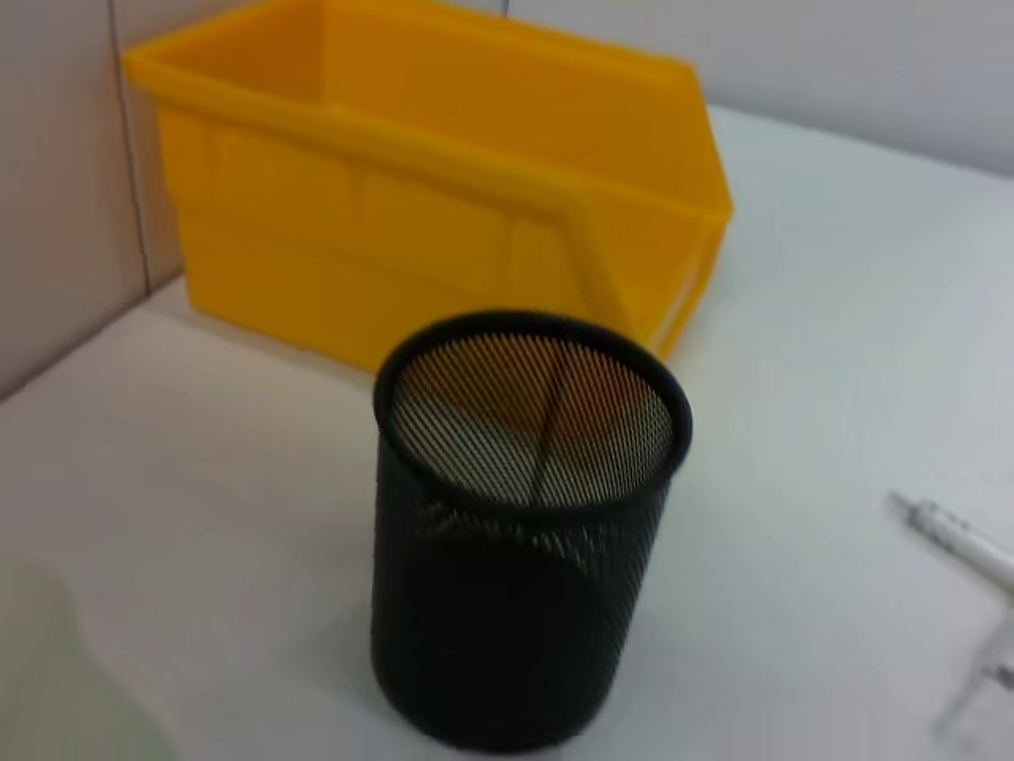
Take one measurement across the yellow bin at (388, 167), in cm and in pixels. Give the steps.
Real size ≈ 23.1 cm
Opposite edges: (169, 194), (718, 162)
Size in pixels = √((718 - 169)² + (194 - 162)²) = 550 px
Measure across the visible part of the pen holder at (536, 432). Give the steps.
Real size ≈ 7.4 cm
Opposite edges: (376, 530), (653, 534)
Size in pixels = √((653 - 376)² + (534 - 530)²) = 277 px
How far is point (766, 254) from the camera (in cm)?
53.3
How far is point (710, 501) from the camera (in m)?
0.37
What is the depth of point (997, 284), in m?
0.53
